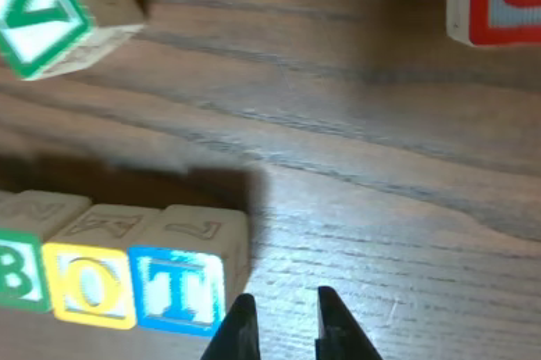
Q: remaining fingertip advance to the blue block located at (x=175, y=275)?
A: The fingertips would draw even with the blue block located at (x=175, y=275) after a forward move of 35 mm.
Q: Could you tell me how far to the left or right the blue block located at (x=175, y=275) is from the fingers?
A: The left/right gap between the gripper fingers and the blue block located at (x=175, y=275) measures 28 mm left.
